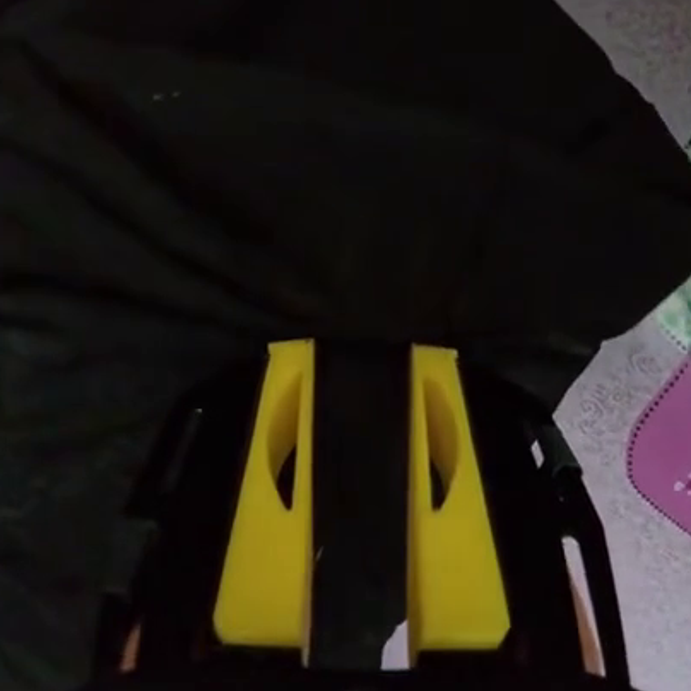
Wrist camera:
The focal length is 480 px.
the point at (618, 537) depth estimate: 21 centimetres.
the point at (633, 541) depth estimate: 21 centimetres.
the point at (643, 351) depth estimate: 19 centimetres.
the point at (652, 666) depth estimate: 23 centimetres.
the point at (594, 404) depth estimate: 20 centimetres.
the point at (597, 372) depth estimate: 19 centimetres.
